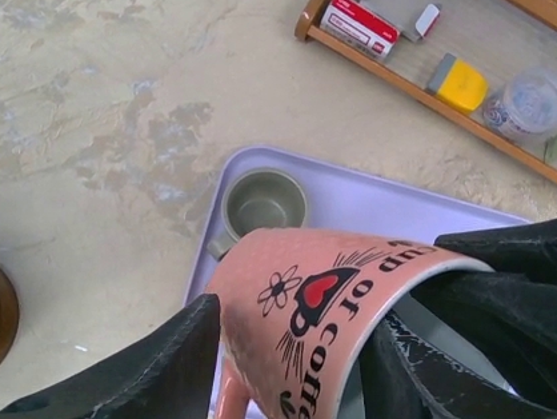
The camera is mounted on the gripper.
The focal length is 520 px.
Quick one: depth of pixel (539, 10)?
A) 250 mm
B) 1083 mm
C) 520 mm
C)

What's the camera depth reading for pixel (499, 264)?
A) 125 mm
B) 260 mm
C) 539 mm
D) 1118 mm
A)

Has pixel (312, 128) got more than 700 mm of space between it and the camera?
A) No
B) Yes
A)

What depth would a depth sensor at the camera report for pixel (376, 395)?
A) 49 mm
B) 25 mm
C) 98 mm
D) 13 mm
C)

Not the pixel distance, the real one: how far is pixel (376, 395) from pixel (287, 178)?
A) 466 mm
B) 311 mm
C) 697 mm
B)

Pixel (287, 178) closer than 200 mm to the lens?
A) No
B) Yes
A)

